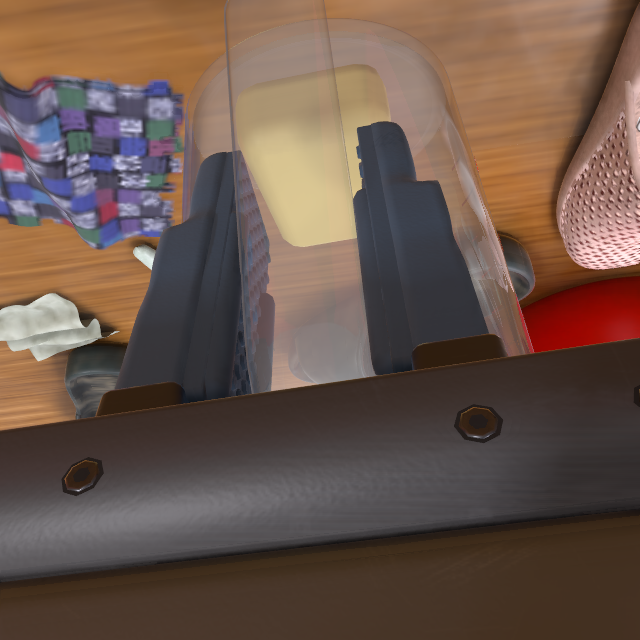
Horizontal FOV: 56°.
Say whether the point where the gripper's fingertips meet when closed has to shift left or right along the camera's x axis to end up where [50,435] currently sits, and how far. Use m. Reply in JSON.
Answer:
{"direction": "left", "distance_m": 0.030}

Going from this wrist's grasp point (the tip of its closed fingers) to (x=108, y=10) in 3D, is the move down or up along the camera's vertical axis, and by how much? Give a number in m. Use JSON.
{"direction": "up", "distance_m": 0.111}

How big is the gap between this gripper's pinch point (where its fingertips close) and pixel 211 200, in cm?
3.2

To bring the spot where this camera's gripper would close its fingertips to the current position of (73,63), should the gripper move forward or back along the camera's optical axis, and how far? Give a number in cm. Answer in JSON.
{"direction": "forward", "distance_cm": 15.4}

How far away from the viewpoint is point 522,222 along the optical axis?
1.475 feet

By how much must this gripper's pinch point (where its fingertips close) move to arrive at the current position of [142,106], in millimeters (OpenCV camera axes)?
(-93, -82, 174)

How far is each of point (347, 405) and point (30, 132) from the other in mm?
309

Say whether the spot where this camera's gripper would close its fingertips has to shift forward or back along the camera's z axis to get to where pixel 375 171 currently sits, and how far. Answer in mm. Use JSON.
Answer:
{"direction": "back", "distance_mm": 28}

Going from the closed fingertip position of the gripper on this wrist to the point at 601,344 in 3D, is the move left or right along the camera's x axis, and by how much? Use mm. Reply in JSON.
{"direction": "right", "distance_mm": 33}

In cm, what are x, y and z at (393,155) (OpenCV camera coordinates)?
(1.5, -3.4, 12.5)

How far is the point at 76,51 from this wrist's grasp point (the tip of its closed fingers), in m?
0.21

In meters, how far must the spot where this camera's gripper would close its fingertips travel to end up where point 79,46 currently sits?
0.21

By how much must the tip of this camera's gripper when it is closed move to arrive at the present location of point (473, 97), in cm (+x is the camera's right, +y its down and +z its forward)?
(8.9, -9.3, 19.1)

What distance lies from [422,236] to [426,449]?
0.166 feet

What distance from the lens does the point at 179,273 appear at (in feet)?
0.36

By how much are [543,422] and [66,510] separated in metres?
0.05

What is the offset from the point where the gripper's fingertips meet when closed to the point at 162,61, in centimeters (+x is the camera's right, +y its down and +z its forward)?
(-7.7, -9.9, 15.7)

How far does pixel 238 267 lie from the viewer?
110 mm

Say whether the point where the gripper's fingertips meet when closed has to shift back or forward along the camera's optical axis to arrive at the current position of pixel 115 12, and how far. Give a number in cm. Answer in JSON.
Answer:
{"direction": "forward", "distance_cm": 13.2}

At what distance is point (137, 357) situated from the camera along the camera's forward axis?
0.308ft
